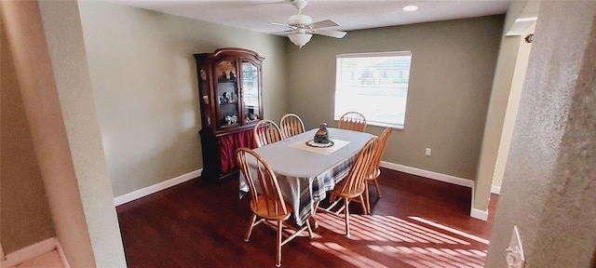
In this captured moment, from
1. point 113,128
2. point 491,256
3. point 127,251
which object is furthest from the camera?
point 113,128

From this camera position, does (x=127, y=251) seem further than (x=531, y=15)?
Yes

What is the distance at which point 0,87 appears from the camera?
1.75 m

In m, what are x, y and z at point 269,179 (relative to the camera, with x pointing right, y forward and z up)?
(-0.21, 1.83, -0.33)

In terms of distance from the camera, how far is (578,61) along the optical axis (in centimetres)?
39

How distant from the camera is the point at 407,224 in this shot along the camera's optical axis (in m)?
2.52

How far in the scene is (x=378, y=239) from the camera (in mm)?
2291

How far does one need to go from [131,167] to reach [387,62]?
3690 mm

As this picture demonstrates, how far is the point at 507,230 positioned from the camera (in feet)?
2.24

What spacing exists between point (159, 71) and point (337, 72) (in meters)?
2.65

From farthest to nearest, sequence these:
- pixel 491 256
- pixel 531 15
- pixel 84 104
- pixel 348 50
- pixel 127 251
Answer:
1. pixel 348 50
2. pixel 127 251
3. pixel 531 15
4. pixel 84 104
5. pixel 491 256

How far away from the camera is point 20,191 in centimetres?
193

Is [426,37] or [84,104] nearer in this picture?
[84,104]

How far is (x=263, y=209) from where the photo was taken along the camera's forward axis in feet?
6.64

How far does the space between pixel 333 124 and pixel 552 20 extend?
12.9 feet

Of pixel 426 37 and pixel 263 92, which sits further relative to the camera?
pixel 263 92

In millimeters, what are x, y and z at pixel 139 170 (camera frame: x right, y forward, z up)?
(-1897, 2980, -440)

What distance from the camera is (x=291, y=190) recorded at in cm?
191

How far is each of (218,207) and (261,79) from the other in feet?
6.56

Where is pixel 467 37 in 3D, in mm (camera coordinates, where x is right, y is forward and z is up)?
(2079, 3068, 1186)

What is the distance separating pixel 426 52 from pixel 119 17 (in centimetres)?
366

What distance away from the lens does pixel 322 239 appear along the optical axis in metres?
2.28

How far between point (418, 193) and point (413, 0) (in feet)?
7.29
